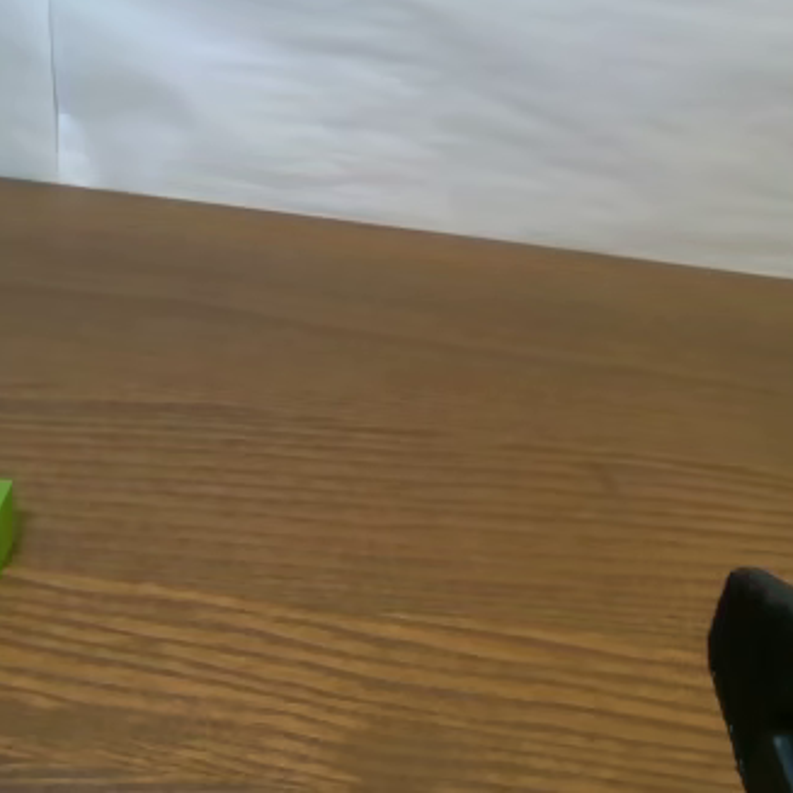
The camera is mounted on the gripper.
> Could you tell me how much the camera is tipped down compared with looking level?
about 34 degrees
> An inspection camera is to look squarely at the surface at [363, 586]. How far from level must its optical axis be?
about 90 degrees
